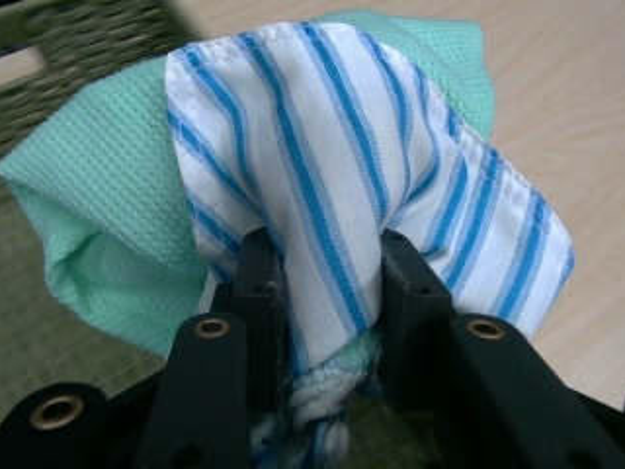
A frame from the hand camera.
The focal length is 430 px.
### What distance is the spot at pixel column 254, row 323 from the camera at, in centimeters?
It's about 7.4 centimeters away.

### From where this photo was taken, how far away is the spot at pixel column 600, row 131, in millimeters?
395 millimeters, roughly.

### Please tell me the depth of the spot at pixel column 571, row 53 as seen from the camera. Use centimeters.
44.1 centimeters.

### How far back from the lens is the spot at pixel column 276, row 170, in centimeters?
Estimated at 9.2 centimeters.

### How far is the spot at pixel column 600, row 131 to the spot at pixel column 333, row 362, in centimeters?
Roughly 41.6 centimeters.

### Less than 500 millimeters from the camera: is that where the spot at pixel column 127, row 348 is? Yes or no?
Yes

